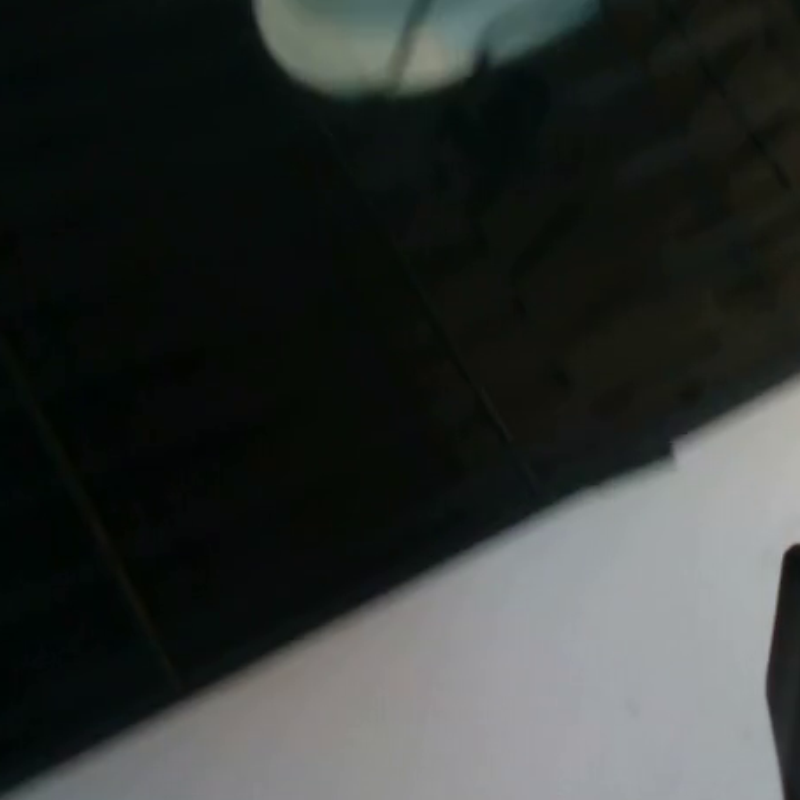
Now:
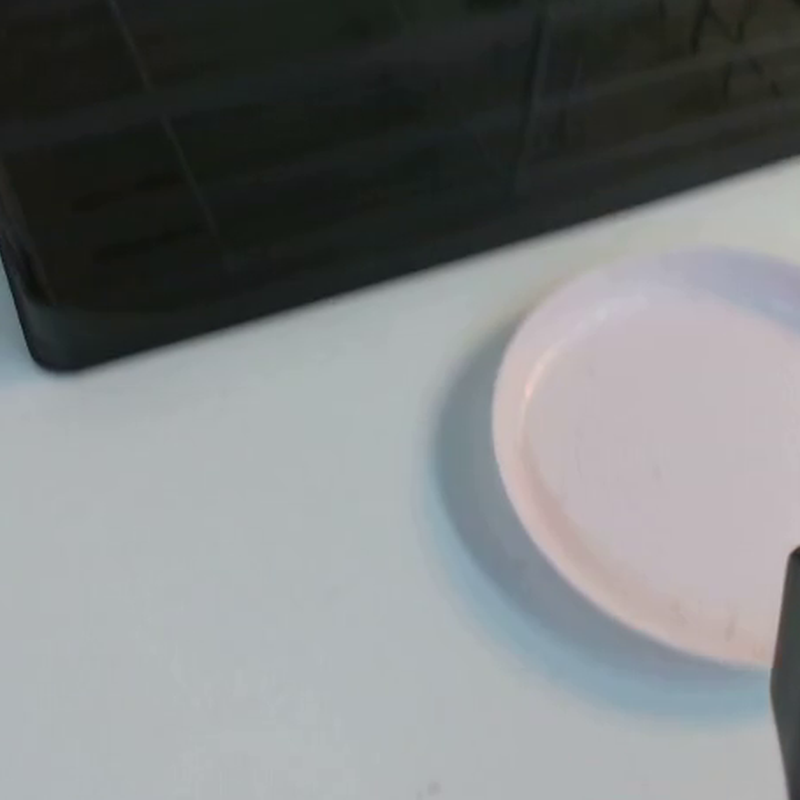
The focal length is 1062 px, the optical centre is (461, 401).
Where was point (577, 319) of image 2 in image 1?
[616, 626]
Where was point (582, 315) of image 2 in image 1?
[622, 619]
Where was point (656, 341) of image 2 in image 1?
[713, 650]
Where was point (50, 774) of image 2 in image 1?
out of view
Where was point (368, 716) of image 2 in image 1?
out of view
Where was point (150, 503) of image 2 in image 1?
out of view
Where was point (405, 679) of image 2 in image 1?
out of view
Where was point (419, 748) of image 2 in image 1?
out of view
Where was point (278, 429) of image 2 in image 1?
out of view
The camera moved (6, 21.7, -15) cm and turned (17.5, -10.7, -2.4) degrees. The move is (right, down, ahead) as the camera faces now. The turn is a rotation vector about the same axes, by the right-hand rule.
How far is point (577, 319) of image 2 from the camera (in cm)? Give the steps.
Match in image 1: (616, 626)
Lens distortion: small
With the camera's turn undone = (616, 626) rotated by (-17.5, 10.7, 2.4) degrees = (844, 1036)
Parallax in y = 1036 - 319 = 717 px
Pixels from centre = 1036 - 401 = 635 px
Depth = (focal length * move down - pixels from centre * move ahead) / parallax = (1062 * 21.7 - 635 * (-15)) / 717 = (23045.4 - (-9525)) / 717 = 32570.4 / 717 = 45.4 cm
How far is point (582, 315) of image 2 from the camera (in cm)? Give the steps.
Match in image 1: (622, 619)
Lens distortion: small
With the camera's turn undone = (622, 619) rotated by (-17.5, 10.7, 2.4) degrees = (851, 1028)
Parallax in y = 1028 - 315 = 713 px
Pixels from centre = 1028 - 401 = 627 px
Depth = (focal length * move down - pixels from centre * move ahead) / parallax = (1062 * 21.7 - 627 * (-15)) / 713 = (23045.4 - (-9405)) / 713 = 32450.4 / 713 = 45.5 cm
